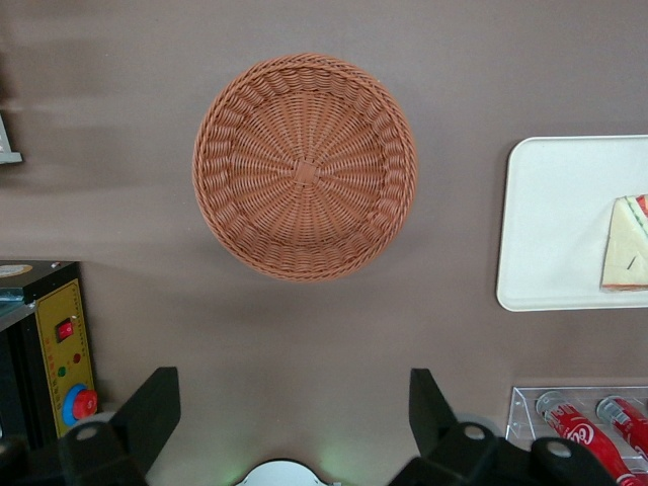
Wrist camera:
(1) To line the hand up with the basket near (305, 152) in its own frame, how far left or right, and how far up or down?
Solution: left by 15 mm, up by 120 mm
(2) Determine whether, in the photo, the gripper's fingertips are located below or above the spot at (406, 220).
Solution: below
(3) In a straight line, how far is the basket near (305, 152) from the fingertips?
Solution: 426 mm
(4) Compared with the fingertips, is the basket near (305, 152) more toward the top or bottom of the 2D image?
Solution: top
